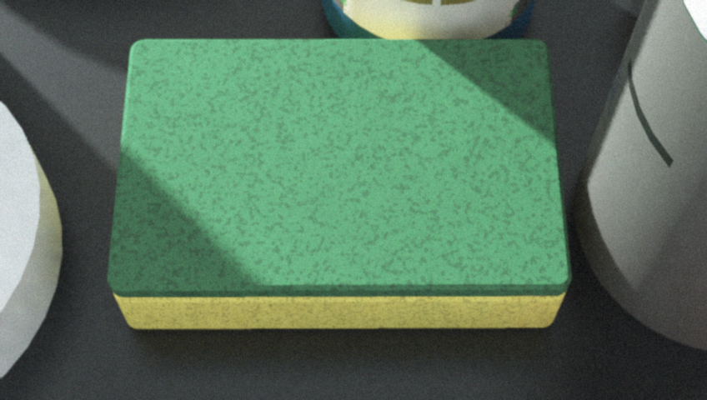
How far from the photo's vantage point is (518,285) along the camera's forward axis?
261 mm

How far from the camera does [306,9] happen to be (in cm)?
32.9

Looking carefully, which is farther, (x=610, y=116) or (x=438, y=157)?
(x=438, y=157)

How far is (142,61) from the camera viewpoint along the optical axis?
288 mm

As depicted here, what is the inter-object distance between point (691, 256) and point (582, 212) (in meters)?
0.045

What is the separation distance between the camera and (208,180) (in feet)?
0.894

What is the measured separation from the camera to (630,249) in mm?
261

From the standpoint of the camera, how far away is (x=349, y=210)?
26.9 cm

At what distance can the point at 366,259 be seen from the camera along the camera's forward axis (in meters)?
0.263

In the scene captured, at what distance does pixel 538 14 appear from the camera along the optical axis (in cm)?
32.9

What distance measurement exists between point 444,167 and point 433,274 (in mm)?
28

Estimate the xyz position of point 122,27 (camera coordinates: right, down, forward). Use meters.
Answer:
(-0.066, -0.049, 0.326)

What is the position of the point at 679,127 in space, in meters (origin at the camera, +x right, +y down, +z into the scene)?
(0.062, -0.014, 0.217)

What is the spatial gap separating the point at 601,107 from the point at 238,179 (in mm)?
107

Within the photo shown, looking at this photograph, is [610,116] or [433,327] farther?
[433,327]

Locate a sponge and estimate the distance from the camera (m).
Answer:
[339,185], 0.272 m

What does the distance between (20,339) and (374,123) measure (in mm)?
101
